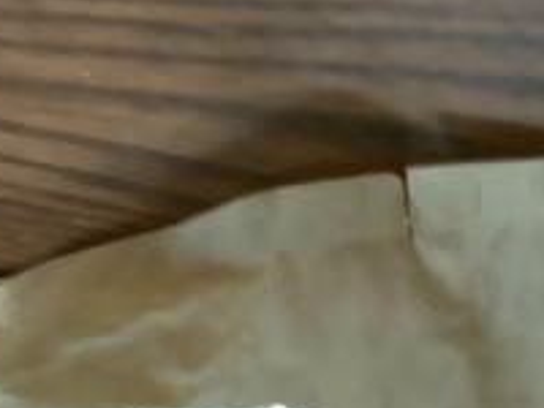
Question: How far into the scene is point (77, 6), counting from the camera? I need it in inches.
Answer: 5.4

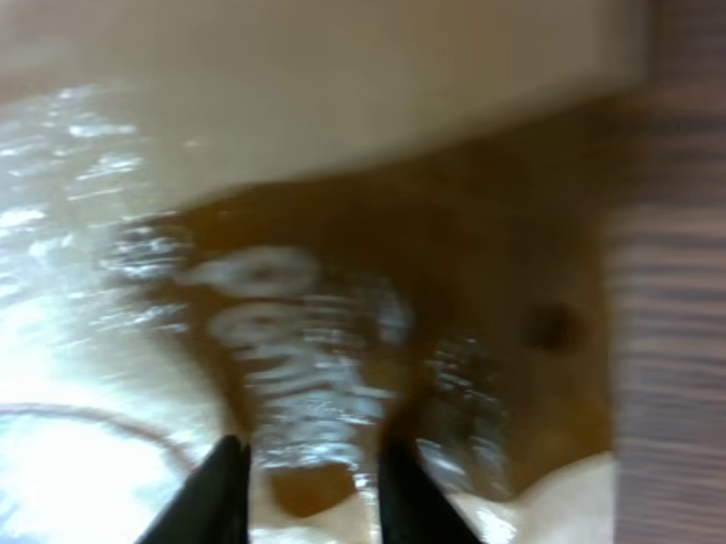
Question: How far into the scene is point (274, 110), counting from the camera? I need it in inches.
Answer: 2.9

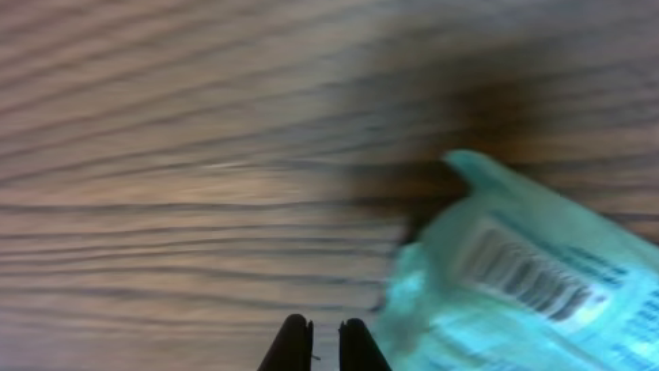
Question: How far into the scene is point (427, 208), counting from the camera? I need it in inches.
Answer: 4.7

